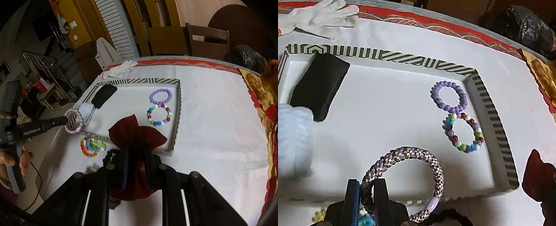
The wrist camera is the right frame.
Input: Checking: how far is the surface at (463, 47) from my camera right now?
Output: I'd say 20.0 in.
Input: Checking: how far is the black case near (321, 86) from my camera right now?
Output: I'd say 9.7 in.
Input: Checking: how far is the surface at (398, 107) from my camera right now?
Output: I'd say 12.1 in.
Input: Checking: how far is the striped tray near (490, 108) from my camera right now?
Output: I'd say 13.8 in.
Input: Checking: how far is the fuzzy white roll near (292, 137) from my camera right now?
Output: I'd say 7.5 in.
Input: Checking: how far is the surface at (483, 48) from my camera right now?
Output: I'd say 21.8 in.
